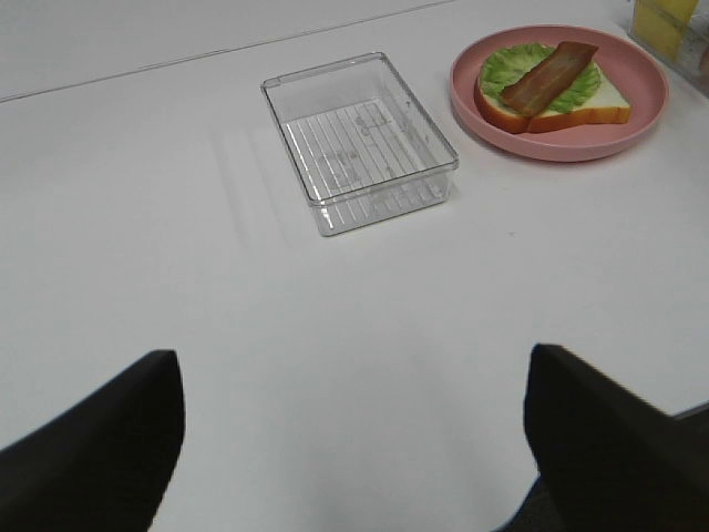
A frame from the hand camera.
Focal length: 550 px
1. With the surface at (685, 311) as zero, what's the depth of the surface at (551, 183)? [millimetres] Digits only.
96
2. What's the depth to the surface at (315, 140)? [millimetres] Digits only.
562
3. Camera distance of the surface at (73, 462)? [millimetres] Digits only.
76
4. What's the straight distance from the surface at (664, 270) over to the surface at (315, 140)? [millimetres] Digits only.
336
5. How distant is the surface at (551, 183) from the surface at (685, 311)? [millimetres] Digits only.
156
